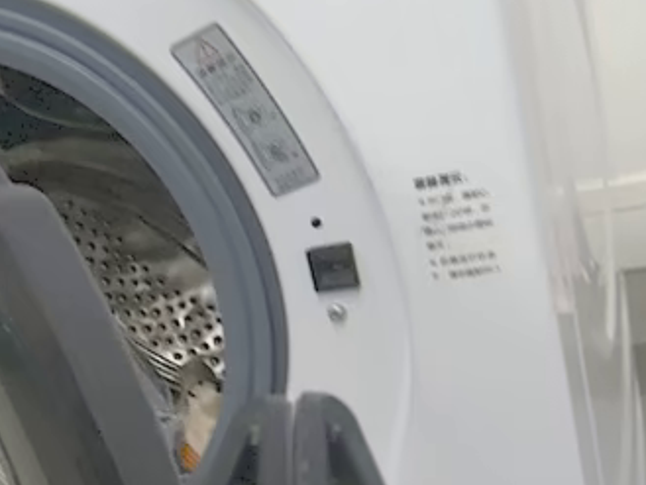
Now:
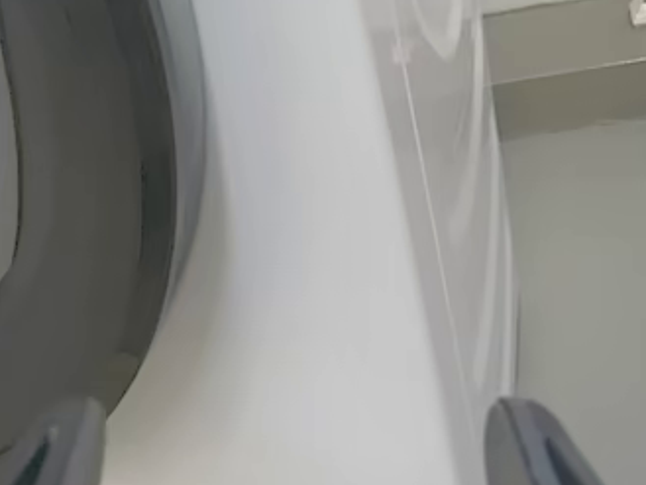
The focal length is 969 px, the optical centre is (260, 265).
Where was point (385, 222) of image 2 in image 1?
out of view
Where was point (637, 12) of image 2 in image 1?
out of view
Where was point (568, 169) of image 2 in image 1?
out of view
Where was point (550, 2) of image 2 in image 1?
out of view
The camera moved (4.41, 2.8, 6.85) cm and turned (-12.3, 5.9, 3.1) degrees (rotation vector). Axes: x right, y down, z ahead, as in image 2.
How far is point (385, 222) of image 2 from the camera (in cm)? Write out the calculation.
Same point in image 1: out of view, so can't triangulate
Depth ~ 37.8 cm
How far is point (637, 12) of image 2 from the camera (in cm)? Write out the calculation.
Same point in image 1: out of view, so can't triangulate
Depth ~ 109.7 cm
